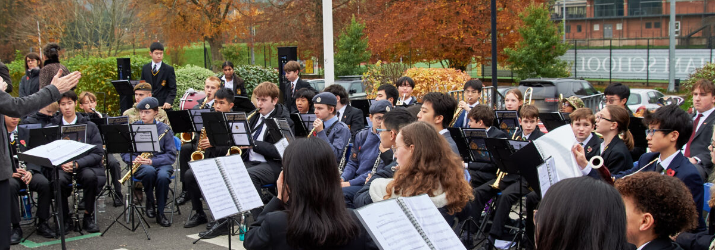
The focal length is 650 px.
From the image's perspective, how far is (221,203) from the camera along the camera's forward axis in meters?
4.40

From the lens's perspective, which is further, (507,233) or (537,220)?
(507,233)

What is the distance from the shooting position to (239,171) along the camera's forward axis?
4644mm

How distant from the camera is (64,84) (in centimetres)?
454

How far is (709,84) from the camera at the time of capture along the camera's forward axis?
6.38 m

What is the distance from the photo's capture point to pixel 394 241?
300 cm

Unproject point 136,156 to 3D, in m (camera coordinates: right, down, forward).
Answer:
(-2.96, 0.43, 8.60)

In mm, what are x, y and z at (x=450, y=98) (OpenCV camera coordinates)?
(984, -281, 6958)

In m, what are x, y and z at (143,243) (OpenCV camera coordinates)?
(-2.29, 1.27, 6.87)

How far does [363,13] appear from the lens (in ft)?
101

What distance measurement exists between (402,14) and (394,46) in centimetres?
155

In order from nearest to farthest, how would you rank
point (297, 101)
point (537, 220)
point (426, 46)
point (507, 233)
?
point (537, 220), point (507, 233), point (297, 101), point (426, 46)

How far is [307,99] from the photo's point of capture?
29.6ft

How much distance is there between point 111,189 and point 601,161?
6338mm

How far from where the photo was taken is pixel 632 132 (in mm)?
7346

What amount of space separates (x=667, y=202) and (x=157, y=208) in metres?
6.30

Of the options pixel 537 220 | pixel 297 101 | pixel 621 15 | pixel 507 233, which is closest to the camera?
pixel 537 220

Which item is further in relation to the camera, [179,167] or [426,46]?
[426,46]

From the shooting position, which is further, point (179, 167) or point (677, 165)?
point (179, 167)

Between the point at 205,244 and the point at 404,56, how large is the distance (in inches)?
766

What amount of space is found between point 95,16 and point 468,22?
20.0 m

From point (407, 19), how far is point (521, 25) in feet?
15.3

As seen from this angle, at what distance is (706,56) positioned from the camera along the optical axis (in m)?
40.5
